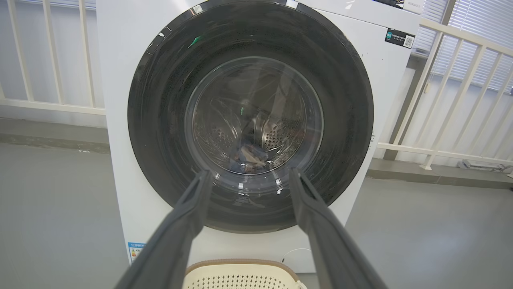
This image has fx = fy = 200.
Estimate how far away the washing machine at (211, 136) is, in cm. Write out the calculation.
True span ≈ 55.4 cm
Opposite edges: (109, 136), (378, 136)
Span in the image = 378 - 109 = 269 px
Depth = focal length · true span / span in the image = 200 · 55.4 / 269 = 41.2 cm
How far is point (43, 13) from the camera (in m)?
0.803
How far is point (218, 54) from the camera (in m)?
0.327
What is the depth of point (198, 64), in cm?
32.8
